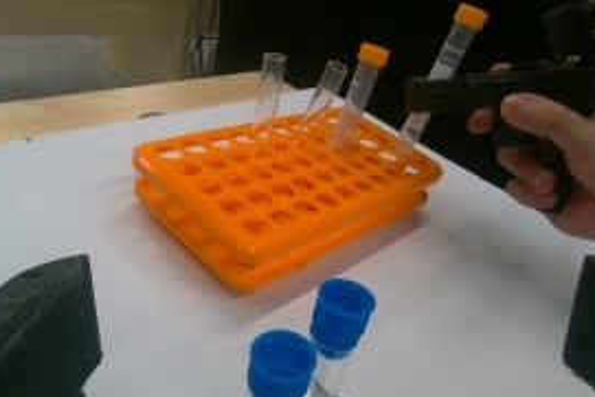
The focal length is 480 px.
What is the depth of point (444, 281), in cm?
37.6
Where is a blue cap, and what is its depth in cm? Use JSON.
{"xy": [343, 308], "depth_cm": 13.4}
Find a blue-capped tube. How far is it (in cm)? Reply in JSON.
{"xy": [282, 356], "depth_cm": 11.8}
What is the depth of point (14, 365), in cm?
6.5
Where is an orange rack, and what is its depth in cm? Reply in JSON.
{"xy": [262, 200], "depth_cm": 31.5}
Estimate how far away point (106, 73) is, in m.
2.12
